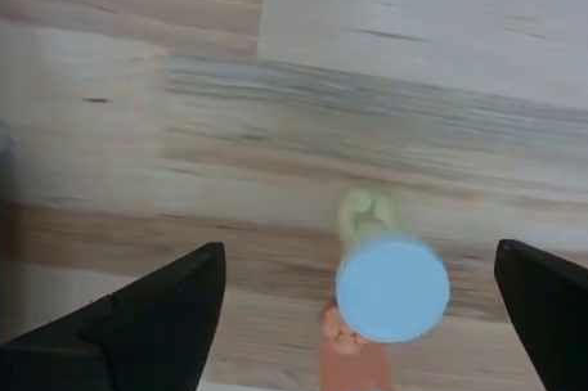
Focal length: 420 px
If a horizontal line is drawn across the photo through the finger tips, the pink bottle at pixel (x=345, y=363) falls below it.
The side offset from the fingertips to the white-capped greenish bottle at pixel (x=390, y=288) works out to 0.6 cm to the right.
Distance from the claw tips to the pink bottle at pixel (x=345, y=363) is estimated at 4.8 cm.
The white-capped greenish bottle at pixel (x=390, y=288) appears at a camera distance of 9.7 cm.
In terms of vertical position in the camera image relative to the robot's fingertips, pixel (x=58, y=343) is further down.
